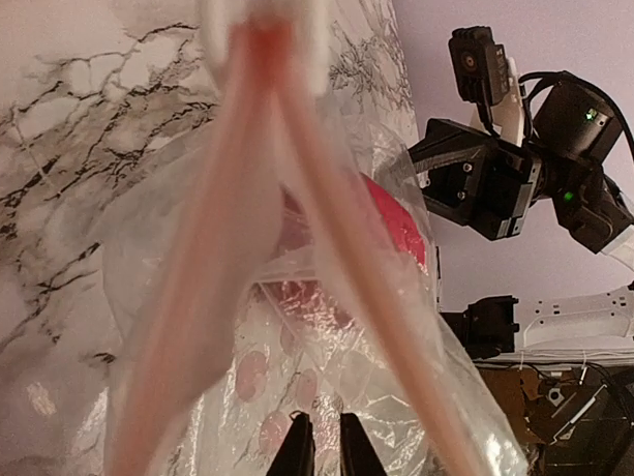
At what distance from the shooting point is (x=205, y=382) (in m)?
0.13

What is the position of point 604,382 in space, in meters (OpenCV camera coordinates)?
(0.662, 0.329, 0.565)

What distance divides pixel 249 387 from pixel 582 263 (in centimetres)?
70.0

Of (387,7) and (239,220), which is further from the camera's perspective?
(387,7)

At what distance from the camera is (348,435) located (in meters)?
0.08

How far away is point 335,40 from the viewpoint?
26.1 centimetres

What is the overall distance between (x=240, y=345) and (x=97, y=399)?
0.238 feet

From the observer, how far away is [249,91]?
0.16m

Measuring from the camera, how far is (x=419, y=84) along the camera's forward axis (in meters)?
0.56

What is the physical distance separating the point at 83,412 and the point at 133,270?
0.162 ft

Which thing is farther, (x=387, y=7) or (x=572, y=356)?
(x=572, y=356)

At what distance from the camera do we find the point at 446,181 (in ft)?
0.78

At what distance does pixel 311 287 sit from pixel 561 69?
596 millimetres

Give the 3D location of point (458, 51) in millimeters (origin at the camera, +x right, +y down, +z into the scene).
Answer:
(95, -127, 200)

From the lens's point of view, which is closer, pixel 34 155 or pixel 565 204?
pixel 34 155

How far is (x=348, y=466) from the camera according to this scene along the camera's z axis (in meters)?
0.07

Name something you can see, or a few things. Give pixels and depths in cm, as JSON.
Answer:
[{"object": "pink zip strip", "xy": [219, 250], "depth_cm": 14.1}]

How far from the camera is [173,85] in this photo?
119 millimetres
